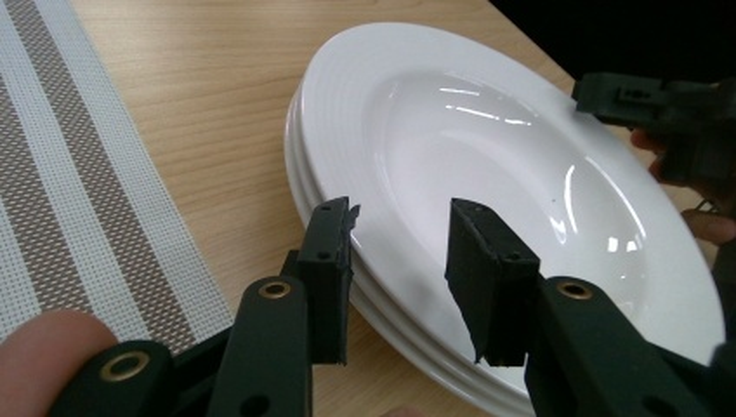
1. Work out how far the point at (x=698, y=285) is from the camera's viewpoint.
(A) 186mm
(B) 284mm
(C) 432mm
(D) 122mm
(A) 186mm
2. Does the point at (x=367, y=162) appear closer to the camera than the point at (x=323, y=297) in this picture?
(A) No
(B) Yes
(A) No
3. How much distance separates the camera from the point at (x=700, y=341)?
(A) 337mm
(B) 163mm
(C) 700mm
(B) 163mm
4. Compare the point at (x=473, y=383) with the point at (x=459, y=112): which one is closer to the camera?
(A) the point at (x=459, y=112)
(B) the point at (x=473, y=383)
(B) the point at (x=473, y=383)
